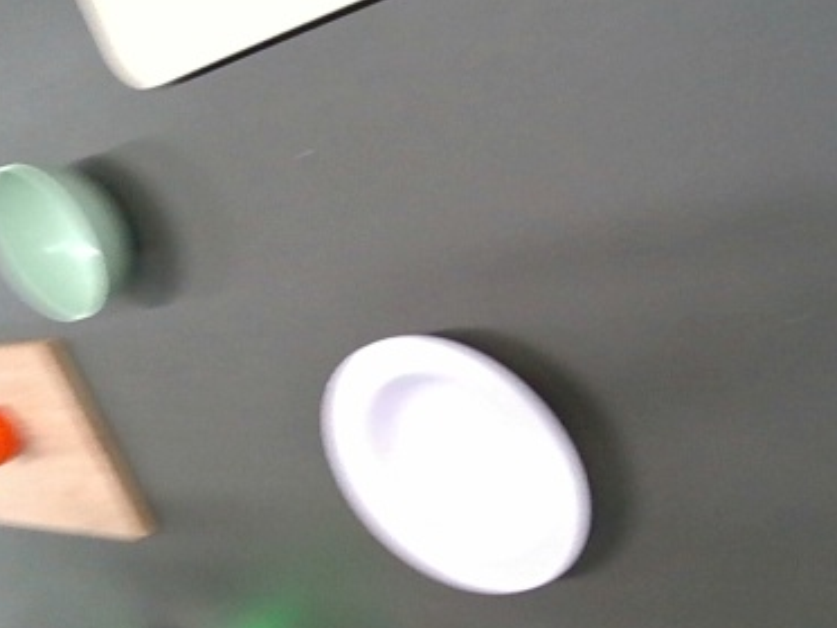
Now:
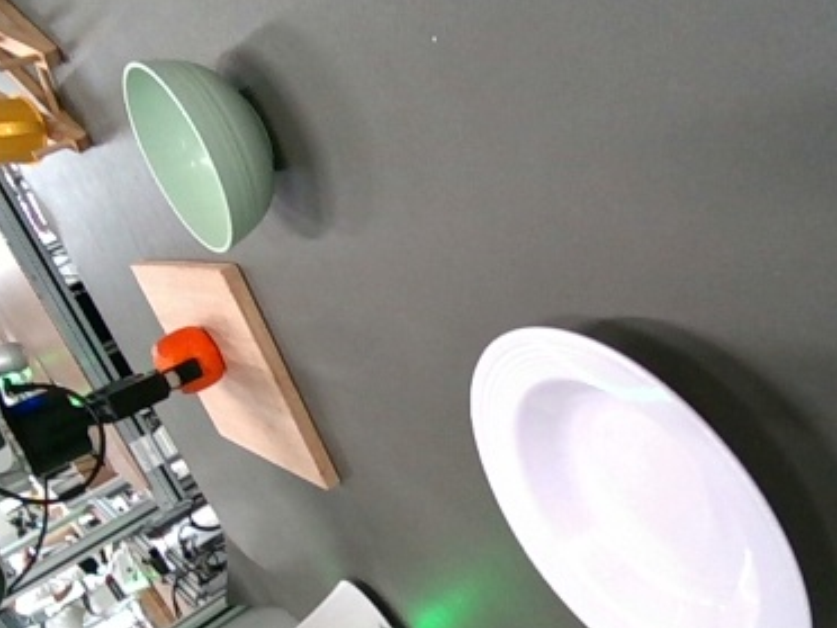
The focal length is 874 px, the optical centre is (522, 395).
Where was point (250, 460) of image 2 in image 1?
[32, 539]
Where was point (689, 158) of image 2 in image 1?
[491, 225]
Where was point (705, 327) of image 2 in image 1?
[502, 327]
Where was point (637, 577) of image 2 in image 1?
[460, 517]
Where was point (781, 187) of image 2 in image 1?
[547, 238]
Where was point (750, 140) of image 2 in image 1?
[527, 213]
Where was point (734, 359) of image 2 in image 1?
[522, 344]
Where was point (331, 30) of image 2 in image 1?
[207, 146]
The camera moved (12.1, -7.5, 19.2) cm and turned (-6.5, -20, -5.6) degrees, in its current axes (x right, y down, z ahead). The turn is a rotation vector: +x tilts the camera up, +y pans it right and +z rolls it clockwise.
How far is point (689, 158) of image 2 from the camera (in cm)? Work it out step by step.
Match in image 1: (491, 225)
Lens distortion: small
Without the rotation = (491, 225) rotated by (6.5, 20, 5.6) degrees = (833, 119)
Parallax in x = 833 − 689 = 144 px
Pixels from centre = 833 − 522 = 311 px
Depth = (focal length × move right − pixels from centre × move ahead) ÷ parallax = (874 × 12.1 − 311 × 19.2) ÷ 144 = (10575.4 − 5971.2) ÷ 144 = 4604.2 ÷ 144 = 32.0 cm
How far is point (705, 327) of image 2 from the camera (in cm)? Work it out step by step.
Match in image 1: (502, 327)
Lens distortion: small
Without the rotation = (502, 327) rotated by (6.5, 20, 5.6) degrees = (832, 232)
Parallax in x = 832 − 705 = 127 px
Pixels from centre = 832 − 522 = 310 px
Depth = (focal length × move right − pixels from centre × move ahead) ÷ parallax = (874 × 12.1 − 310 × 19.2) ÷ 127 = (10575.4 − 5952) ÷ 127 = 4623.4 ÷ 127 = 36.4 cm
